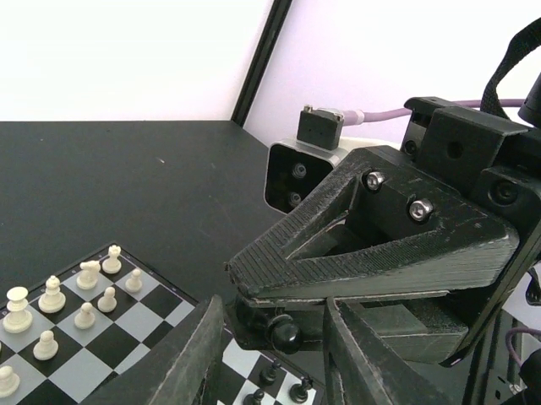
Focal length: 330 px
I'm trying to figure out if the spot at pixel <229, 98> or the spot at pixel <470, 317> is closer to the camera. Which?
spot at pixel <470, 317>

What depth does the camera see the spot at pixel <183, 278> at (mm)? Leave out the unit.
388

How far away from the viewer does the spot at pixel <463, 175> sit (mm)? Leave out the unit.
112

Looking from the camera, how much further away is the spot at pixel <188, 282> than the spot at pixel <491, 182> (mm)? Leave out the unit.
287

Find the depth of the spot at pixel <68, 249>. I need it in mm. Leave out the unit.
356

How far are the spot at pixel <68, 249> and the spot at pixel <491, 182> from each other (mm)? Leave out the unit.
389

